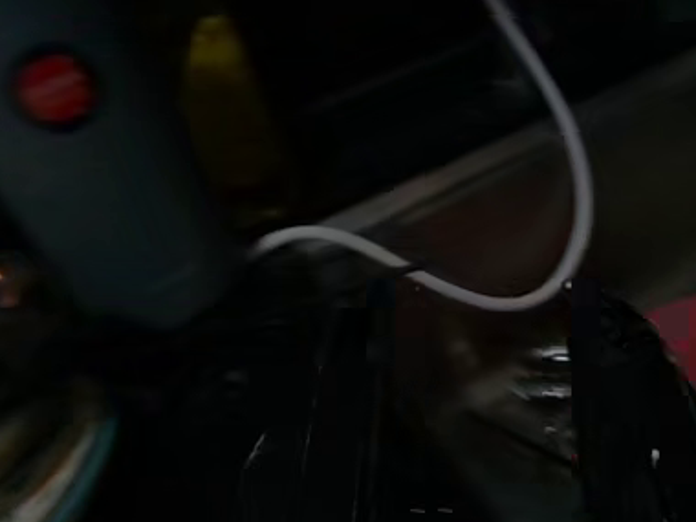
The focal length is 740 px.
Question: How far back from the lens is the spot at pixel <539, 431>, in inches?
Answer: approx. 23.2 inches

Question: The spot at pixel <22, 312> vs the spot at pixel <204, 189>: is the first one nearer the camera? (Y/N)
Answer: Y

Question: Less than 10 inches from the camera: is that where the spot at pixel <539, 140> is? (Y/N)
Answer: N

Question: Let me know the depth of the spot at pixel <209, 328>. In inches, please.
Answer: approx. 17.9 inches

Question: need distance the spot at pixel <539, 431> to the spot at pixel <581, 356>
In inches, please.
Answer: approx. 20.9 inches

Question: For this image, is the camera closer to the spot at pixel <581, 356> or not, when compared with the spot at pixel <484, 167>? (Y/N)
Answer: Y

